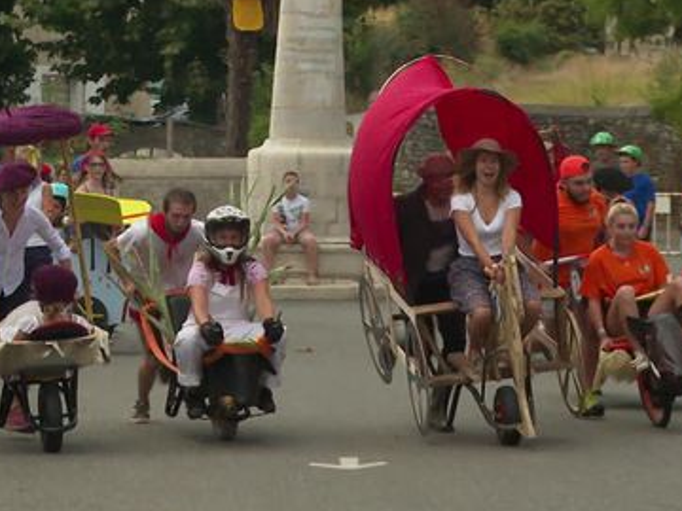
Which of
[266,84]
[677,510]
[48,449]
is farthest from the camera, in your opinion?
[266,84]

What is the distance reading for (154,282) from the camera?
1525cm

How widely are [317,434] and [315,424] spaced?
1.77ft

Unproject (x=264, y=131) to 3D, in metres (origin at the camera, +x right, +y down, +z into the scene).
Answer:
(-1.40, -2.26, 48.42)

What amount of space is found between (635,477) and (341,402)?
4216 mm

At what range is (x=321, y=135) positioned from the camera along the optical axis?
1140 inches

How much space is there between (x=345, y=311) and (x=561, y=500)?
13667mm

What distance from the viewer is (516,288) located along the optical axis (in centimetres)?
1459

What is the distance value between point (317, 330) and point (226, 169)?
9.31 metres

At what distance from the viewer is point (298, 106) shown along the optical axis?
28.8 metres

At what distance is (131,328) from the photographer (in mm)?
22910

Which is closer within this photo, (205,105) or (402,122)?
(402,122)

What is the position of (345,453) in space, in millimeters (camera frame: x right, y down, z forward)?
(25, 1054, 14178)

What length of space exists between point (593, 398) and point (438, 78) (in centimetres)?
212

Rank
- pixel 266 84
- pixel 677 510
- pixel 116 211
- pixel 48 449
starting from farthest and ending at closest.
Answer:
1. pixel 266 84
2. pixel 116 211
3. pixel 48 449
4. pixel 677 510

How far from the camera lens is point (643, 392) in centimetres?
1554

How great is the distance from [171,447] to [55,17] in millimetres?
37478

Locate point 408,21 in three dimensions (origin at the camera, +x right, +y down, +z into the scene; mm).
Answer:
(1641, -5708, 64770)

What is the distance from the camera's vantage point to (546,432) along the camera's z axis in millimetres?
15188

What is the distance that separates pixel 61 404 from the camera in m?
14.3

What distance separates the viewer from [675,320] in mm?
15294

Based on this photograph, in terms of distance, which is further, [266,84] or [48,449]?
[266,84]
